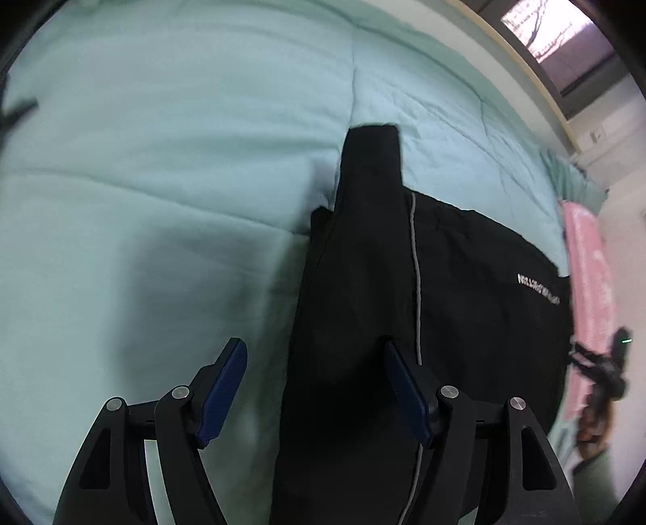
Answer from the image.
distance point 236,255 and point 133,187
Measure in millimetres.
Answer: 107 mm.
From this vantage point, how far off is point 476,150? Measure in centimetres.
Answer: 37.0 cm.
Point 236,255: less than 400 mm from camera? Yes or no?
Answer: Yes.
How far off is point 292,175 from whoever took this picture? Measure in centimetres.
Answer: 20.4 cm.
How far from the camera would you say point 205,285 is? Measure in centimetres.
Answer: 15.3 cm.
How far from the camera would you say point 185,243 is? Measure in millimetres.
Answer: 156 mm.
